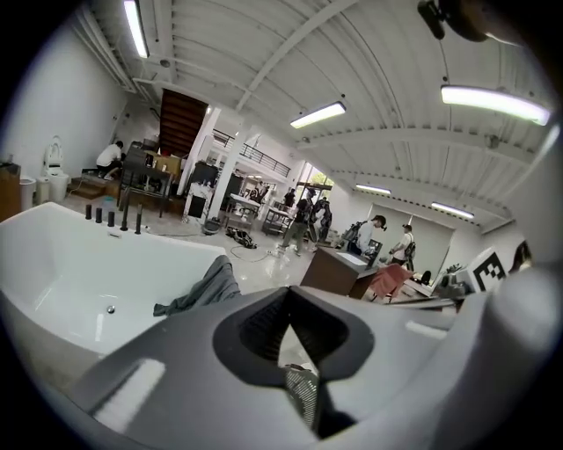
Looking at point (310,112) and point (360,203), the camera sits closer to point (310,112).
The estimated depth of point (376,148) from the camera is 2.24 m.
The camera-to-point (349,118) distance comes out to 1.80 m.
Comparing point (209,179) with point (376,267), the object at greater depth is point (209,179).
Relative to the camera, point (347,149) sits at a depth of 2.82 m.
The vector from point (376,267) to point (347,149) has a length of 2.83 m.
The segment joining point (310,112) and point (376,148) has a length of 1.63 m.
